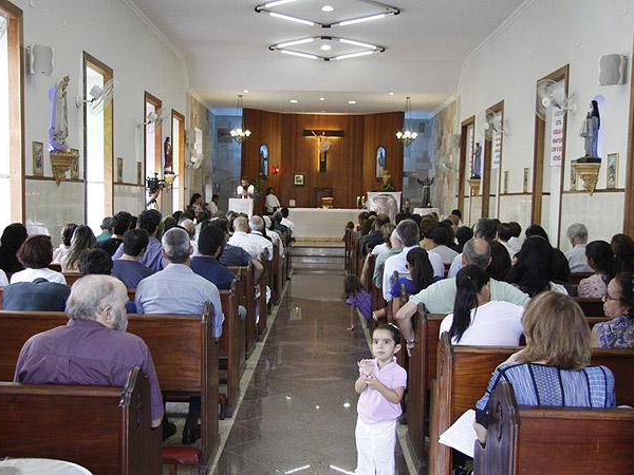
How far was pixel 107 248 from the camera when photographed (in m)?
5.13

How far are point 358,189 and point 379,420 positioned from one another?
55.6 ft

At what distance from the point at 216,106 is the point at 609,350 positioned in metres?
15.7

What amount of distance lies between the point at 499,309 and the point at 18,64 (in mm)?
5359

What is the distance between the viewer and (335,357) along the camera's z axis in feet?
18.8

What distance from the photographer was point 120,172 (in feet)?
31.7

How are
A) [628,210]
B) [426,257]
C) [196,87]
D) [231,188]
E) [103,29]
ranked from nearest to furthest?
1. [426,257]
2. [628,210]
3. [103,29]
4. [196,87]
5. [231,188]

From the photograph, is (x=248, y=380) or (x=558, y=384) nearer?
(x=558, y=384)

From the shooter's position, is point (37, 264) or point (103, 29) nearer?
point (37, 264)

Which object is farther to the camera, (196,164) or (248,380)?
(196,164)

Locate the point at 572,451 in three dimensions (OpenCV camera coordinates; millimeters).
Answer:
(759, 636, 1969)

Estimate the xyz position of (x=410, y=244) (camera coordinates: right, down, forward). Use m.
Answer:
(0.73, 0.05, 5.18)

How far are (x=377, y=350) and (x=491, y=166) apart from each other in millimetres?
9230

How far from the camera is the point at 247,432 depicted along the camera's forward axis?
3.90 m

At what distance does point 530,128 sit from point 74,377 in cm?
826

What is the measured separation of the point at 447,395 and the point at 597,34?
18.6 ft

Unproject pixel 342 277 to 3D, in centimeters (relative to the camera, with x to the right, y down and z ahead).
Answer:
(43, 67, 1107)

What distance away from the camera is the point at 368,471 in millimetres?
2999

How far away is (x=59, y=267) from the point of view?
5.10 metres

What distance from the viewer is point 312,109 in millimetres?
18187

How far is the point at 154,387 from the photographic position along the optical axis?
2.43 m

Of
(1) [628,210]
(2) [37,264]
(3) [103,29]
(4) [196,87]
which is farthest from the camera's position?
(4) [196,87]

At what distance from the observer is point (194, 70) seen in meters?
14.0
